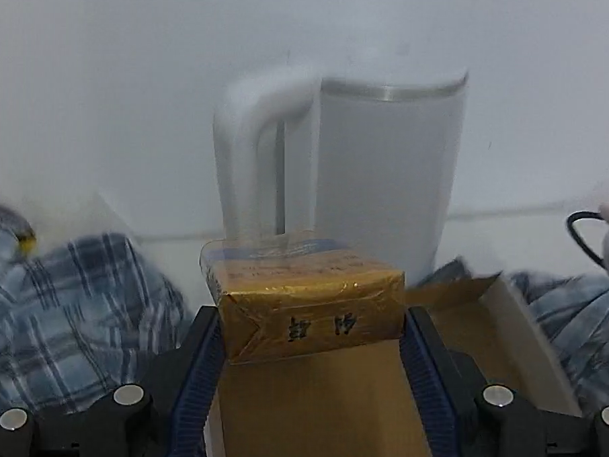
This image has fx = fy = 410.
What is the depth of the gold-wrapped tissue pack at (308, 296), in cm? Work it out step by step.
True size ≈ 5.1 cm
Opposite edges: (216, 304), (403, 288)
Size in the image = √((403 − 216)² + (304 − 288)²) = 188 px
Depth = focal length × true size / size in the image = 410 × 5.1 / 188 = 11.1 cm
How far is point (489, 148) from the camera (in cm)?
42.5
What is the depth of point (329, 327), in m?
0.108
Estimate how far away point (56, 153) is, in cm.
35.7
